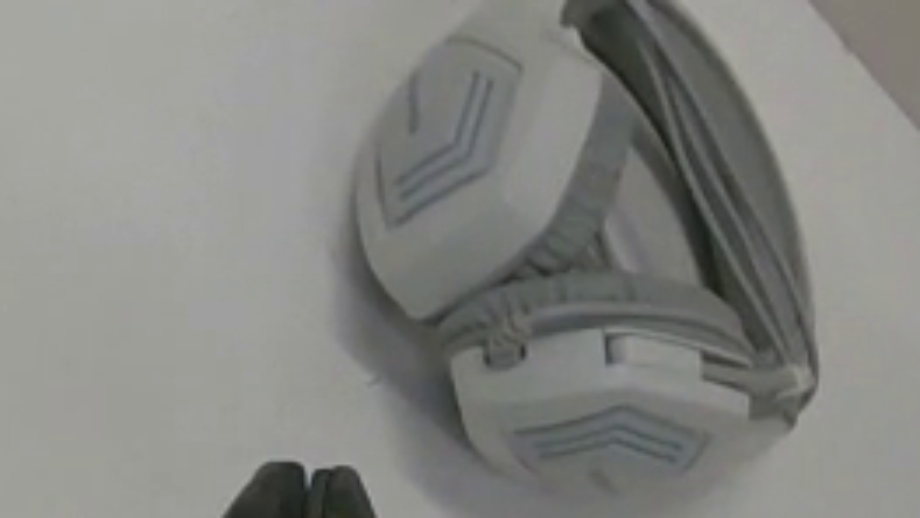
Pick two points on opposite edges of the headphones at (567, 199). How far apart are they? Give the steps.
Real size ≈ 17.0 cm
Endpoints: (464, 21), (721, 463)
Apparent size = √((721 - 464)² + (463 - 21)²) = 511 px
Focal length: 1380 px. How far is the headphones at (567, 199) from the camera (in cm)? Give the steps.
Depth = focal length · real size / apparent size = 1380 · 17.0 / 511 = 45.9 cm
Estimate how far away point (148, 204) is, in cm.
44.3
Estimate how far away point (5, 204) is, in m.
0.415
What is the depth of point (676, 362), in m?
0.413
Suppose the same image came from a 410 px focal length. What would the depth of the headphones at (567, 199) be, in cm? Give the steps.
Depth = focal length · real size / apparent size = 410 · 17.0 / 511 = 13.6 cm
